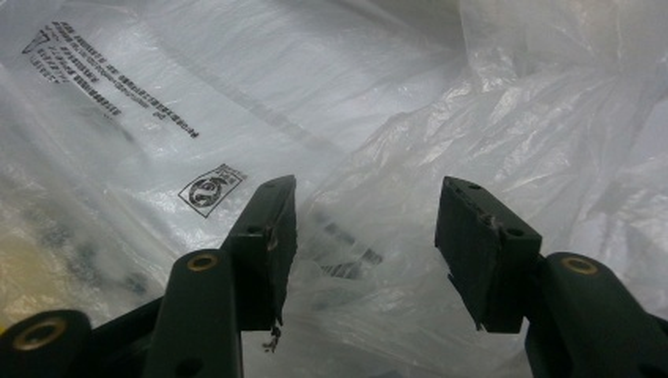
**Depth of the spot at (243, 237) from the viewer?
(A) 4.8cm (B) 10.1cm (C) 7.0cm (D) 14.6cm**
(C) 7.0cm

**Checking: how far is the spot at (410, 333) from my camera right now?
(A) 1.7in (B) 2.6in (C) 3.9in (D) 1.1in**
(C) 3.9in

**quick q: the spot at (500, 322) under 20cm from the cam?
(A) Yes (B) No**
(A) Yes

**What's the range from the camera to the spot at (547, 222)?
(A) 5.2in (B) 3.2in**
(A) 5.2in

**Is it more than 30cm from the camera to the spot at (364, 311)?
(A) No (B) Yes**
(A) No

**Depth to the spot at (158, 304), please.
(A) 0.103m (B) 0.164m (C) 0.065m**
(C) 0.065m

